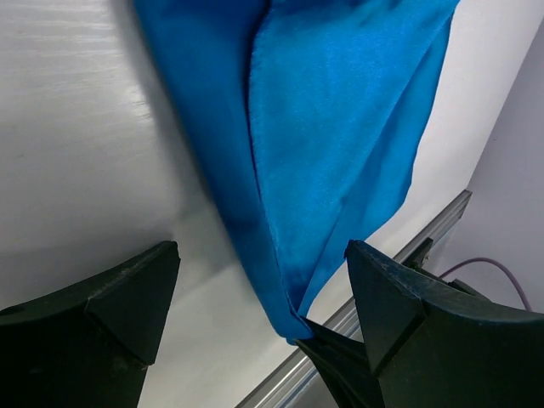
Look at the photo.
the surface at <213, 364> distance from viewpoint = 227 mm
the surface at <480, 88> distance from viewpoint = 413 mm
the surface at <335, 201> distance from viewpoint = 226 mm
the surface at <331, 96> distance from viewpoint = 172 mm
